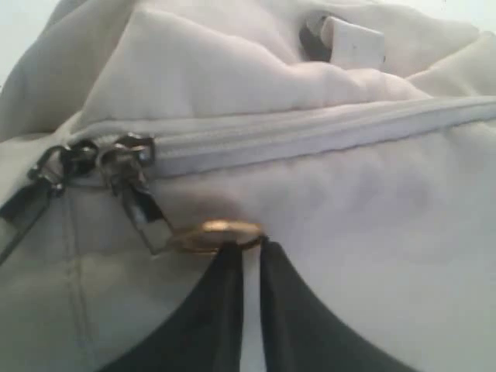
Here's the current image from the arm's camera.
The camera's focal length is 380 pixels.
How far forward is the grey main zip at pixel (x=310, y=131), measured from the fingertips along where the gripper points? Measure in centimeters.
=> 2.1 cm
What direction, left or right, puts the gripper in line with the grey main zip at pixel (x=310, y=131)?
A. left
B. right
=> B
